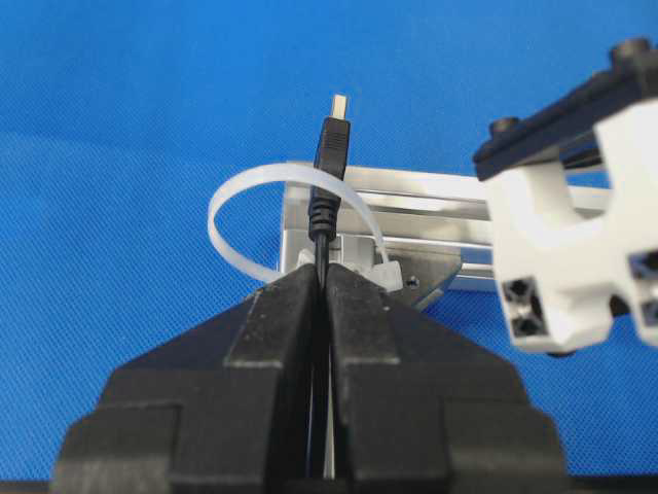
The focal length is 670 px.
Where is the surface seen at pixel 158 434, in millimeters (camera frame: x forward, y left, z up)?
(78, 19, -21)

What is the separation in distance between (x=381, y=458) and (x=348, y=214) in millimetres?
139

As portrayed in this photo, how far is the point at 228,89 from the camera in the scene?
276 mm

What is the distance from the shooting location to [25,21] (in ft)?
0.931

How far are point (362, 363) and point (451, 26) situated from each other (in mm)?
261

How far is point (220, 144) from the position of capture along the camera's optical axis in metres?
0.260

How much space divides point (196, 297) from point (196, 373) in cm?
13.5

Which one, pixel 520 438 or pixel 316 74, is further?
pixel 316 74

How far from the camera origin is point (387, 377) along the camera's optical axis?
3.48 inches

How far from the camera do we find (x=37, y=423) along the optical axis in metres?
0.194

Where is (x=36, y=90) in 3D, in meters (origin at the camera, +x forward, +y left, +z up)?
(0.263, 0.114, 0.066)

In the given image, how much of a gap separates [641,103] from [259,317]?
66 millimetres

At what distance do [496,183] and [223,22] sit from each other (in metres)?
0.222

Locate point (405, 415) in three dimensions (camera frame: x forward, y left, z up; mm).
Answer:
(80, -10, -19)

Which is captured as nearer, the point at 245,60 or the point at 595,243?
the point at 595,243

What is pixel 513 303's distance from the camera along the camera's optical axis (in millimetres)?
111

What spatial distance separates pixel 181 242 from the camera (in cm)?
23.3

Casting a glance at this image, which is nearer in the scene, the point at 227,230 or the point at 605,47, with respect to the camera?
the point at 227,230

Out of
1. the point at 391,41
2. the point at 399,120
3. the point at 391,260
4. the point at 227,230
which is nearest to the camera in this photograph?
the point at 391,260

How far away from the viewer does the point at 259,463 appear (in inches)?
3.06

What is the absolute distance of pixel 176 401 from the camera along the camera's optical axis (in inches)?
3.20

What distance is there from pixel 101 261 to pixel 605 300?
17.1 centimetres

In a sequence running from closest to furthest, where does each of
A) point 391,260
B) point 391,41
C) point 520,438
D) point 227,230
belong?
1. point 520,438
2. point 391,260
3. point 227,230
4. point 391,41
